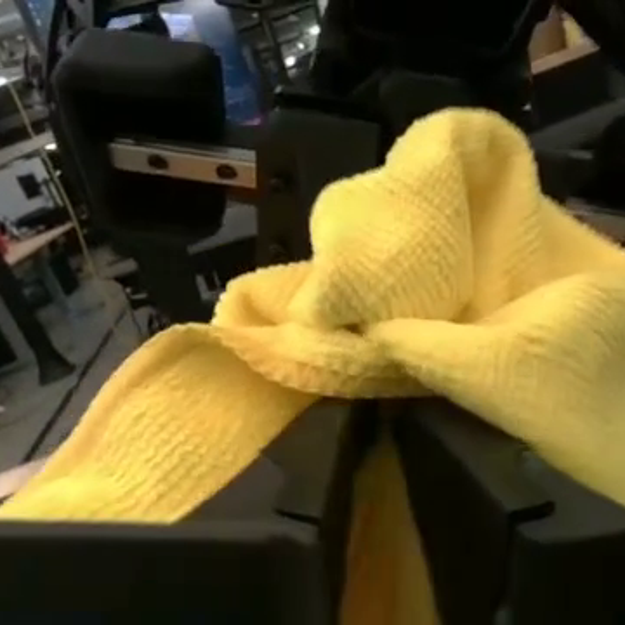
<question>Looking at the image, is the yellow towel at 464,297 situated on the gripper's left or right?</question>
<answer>Relative to the end effector, the yellow towel at 464,297 falls on the right.</answer>
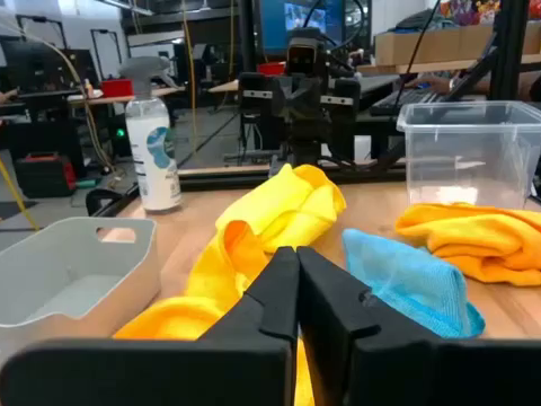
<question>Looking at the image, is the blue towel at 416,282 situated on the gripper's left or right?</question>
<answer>Relative to the end effector, the blue towel at 416,282 falls on the right.</answer>
